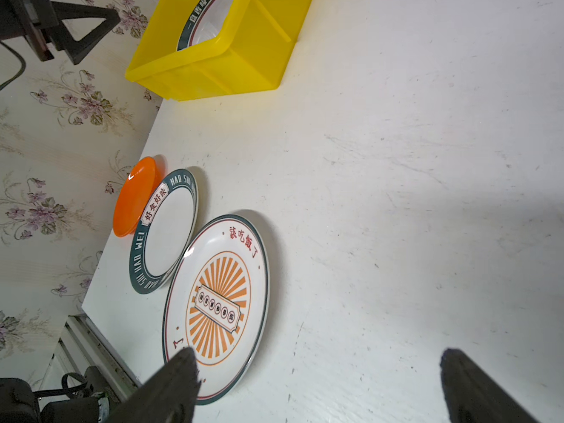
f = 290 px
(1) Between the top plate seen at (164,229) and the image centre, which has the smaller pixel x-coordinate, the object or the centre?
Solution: The object.
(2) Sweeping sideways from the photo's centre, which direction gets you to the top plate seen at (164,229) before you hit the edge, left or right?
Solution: Left.
